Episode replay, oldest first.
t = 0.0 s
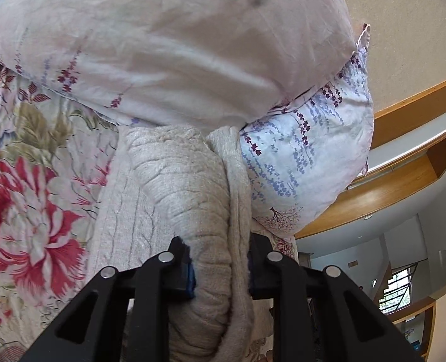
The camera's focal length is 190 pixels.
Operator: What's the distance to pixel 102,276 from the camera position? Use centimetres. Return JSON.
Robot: {"answer_cm": 6.2}
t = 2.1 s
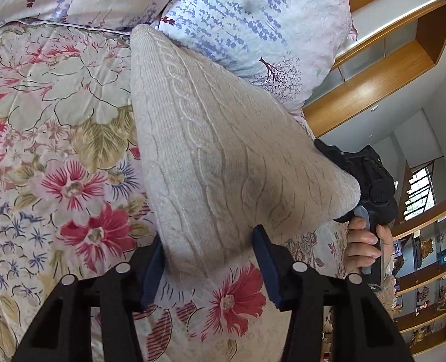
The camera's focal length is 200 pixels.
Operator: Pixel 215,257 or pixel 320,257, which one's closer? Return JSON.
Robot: {"answer": "pixel 215,257"}
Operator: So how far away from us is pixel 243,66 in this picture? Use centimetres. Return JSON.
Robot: {"answer_cm": 26.4}
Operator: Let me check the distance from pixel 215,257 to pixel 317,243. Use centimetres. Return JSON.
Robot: {"answer_cm": 24.1}
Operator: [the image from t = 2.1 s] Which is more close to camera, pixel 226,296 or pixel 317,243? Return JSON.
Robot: {"answer": "pixel 226,296"}
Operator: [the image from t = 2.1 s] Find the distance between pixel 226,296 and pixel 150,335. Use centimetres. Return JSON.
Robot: {"answer_cm": 6.6}
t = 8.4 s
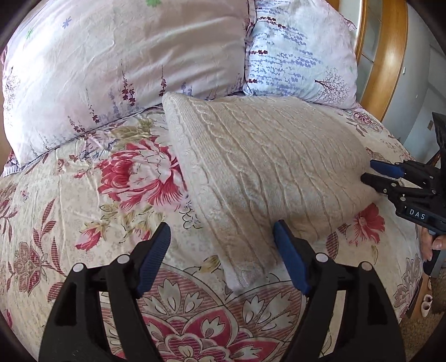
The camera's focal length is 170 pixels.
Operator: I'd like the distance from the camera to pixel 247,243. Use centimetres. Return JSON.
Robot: {"answer_cm": 9.2}
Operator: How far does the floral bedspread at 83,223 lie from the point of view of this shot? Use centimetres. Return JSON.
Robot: {"answer_cm": 12.4}
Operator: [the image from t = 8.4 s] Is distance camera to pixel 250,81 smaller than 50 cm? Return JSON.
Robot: {"answer": true}
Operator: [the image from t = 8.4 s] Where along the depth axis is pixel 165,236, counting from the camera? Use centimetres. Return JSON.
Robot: {"answer_cm": 10.3}
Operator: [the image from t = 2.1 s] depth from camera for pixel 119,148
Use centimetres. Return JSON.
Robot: {"answer_cm": 12.0}
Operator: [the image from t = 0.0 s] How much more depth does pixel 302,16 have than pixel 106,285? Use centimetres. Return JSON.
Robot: {"answer_cm": 6.3}
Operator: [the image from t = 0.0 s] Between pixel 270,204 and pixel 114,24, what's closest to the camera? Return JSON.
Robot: {"answer": "pixel 114,24"}
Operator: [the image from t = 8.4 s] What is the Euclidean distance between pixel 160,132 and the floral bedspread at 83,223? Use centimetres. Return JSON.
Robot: {"answer_cm": 15.5}
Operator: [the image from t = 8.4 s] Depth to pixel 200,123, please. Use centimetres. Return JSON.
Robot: {"answer_cm": 13.7}
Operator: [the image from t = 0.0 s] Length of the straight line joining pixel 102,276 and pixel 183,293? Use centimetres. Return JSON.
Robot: {"answer_cm": 3.5}
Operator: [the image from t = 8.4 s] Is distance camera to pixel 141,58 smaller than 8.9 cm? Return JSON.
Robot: {"answer": false}
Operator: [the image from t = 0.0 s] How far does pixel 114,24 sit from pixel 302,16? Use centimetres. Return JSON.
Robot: {"answer_cm": 16.1}
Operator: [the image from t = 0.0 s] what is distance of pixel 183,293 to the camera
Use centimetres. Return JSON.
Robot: {"answer_cm": 6.7}
